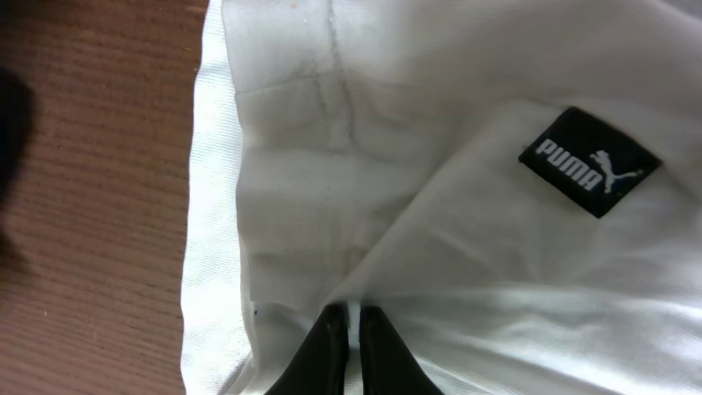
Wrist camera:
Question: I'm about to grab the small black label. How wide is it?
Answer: Approx. 0.9 in.

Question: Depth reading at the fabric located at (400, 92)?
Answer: Approx. 3.2 in.

